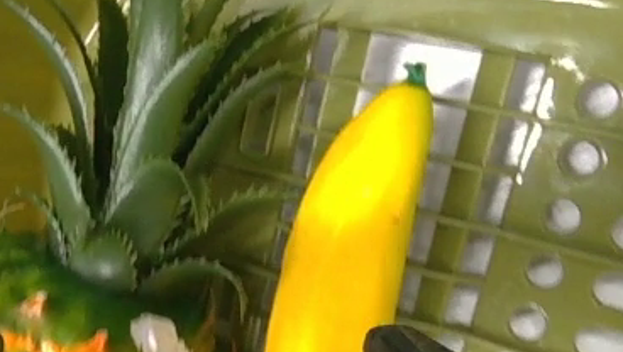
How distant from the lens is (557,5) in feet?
0.699

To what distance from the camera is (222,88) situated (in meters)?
0.211

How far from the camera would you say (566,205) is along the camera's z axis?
216 mm

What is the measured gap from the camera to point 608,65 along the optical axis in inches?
8.31

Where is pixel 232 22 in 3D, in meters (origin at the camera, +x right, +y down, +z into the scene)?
(-0.025, -0.046, 0.227)

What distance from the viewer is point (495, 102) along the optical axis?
219 mm

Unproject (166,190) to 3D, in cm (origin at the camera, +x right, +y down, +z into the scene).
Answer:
(-3.8, 0.4, 18.6)

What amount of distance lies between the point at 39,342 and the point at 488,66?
144 mm

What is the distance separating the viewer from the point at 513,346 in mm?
220

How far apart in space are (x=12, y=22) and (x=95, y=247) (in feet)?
0.270

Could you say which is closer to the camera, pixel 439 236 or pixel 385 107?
pixel 385 107

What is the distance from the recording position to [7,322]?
0.172 meters

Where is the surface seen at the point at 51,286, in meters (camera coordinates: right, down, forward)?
(-0.066, 0.028, 0.178)

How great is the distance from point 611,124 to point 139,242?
130 millimetres

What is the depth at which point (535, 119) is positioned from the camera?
216 millimetres

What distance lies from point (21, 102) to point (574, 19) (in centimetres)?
16.8

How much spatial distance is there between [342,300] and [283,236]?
0.051 m

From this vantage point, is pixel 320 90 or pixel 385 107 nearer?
pixel 385 107

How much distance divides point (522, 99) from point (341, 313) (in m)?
0.080

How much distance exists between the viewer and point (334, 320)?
189mm

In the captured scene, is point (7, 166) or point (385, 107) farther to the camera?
point (7, 166)
